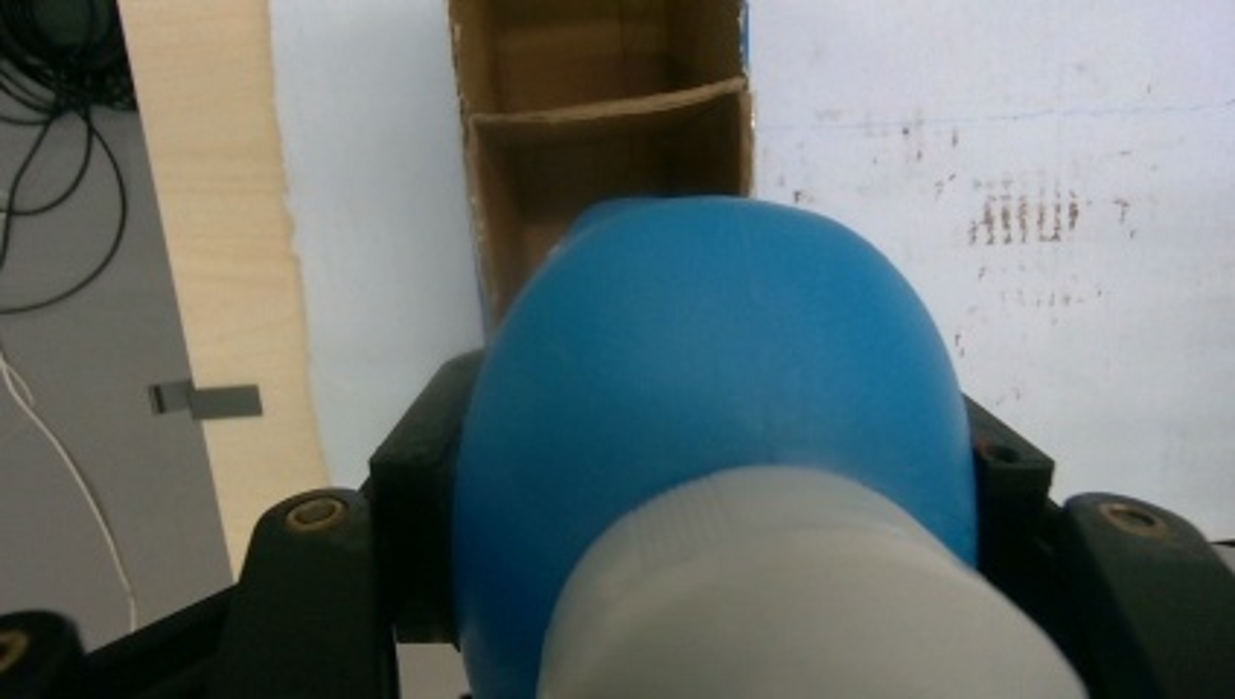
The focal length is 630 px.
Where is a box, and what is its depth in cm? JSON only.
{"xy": [601, 80], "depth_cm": 36.9}
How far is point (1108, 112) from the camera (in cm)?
39.2
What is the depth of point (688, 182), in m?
0.324
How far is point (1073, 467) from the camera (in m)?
0.437
